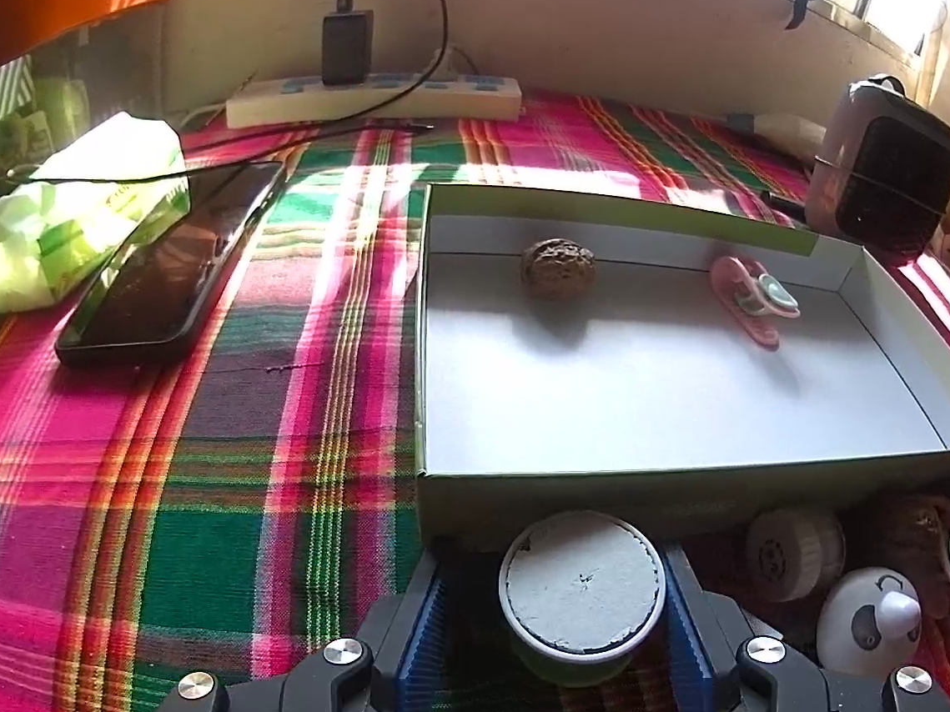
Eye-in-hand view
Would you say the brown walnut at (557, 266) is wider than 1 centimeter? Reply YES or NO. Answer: YES
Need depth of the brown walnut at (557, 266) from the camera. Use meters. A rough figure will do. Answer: Approx. 0.19 meters
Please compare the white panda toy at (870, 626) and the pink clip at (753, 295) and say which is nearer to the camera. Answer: The white panda toy
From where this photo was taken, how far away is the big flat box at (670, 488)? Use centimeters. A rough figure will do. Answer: Approx. 12 centimeters
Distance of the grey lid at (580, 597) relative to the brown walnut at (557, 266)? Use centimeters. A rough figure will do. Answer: Approx. 14 centimeters
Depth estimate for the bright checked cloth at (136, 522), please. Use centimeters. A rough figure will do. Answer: Approx. 11 centimeters
